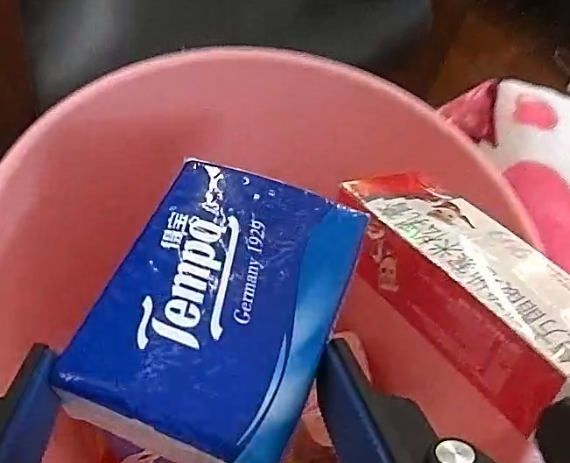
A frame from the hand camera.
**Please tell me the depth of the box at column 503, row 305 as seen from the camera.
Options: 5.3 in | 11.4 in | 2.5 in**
5.3 in

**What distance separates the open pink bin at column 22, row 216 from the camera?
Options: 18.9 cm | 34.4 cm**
18.9 cm

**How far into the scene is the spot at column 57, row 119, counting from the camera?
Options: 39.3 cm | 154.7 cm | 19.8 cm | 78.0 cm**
19.8 cm

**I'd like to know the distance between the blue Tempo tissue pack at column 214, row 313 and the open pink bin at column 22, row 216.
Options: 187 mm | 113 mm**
113 mm

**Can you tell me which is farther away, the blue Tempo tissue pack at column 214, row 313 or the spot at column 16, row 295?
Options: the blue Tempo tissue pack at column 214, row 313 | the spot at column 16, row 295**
the spot at column 16, row 295

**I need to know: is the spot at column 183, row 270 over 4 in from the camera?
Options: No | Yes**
Yes

